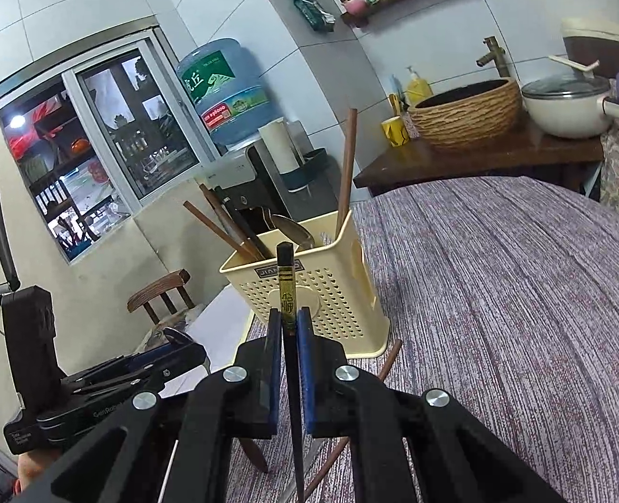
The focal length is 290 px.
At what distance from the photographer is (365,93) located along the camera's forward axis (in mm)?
1018

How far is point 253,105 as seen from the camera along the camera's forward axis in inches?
35.49

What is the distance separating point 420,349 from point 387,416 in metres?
0.257

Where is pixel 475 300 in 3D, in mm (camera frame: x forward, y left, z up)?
(302, -196, -58)

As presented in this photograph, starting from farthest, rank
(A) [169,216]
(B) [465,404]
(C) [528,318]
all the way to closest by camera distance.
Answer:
1. (A) [169,216]
2. (C) [528,318]
3. (B) [465,404]

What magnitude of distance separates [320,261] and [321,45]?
965 millimetres

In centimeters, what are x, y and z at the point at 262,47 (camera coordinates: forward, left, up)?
(86.4, 15.7, 73.5)

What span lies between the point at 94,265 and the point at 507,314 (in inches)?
43.99

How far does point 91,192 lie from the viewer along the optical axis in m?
0.931

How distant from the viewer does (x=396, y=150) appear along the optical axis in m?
1.004

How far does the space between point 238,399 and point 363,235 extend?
0.518 meters

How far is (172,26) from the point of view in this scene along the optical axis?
36.84 inches

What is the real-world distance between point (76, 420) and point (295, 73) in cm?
104.8

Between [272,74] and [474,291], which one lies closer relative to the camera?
[474,291]

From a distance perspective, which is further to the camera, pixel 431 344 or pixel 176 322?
pixel 176 322

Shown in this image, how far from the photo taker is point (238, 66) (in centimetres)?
84.3

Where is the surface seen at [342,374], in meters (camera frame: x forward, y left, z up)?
(0.081, -0.010, -0.036)

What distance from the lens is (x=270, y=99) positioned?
1.014 m

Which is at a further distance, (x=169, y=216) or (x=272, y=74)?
(x=169, y=216)

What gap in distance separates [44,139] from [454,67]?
5.435 feet

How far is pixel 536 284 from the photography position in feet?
0.872

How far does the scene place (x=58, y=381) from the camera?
0.133m

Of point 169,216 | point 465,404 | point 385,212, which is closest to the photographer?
point 465,404
